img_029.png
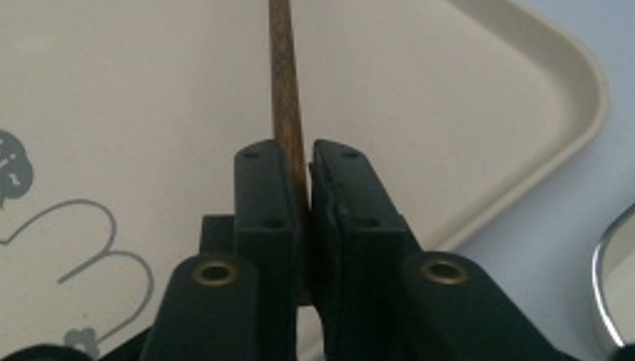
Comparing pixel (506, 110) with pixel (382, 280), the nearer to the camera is pixel (382, 280).
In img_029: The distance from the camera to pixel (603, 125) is 196 millimetres.
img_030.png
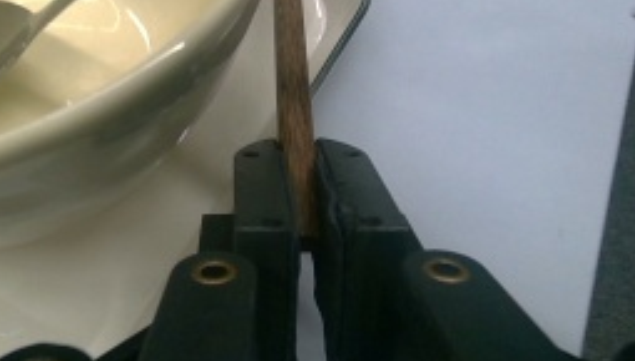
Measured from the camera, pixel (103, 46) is 127 millimetres away.
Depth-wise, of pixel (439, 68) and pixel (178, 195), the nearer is pixel (178, 195).
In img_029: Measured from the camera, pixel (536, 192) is 180 millimetres away.
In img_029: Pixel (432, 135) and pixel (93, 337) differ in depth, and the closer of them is pixel (93, 337).
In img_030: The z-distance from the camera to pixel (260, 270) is 76 millimetres.
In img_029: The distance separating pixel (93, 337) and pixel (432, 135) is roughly 123 millimetres.
